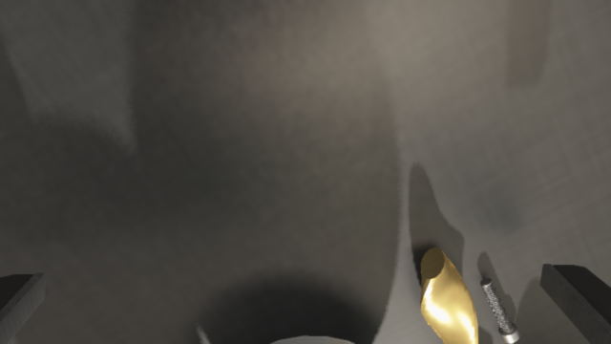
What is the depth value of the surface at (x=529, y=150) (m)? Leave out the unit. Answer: 0.115
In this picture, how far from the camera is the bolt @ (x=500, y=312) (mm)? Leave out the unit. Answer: 125
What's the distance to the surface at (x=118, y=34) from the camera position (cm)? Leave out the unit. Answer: 10.1
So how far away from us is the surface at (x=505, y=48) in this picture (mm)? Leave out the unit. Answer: 106
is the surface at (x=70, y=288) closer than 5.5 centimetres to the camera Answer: Nope
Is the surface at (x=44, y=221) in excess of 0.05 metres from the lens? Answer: Yep
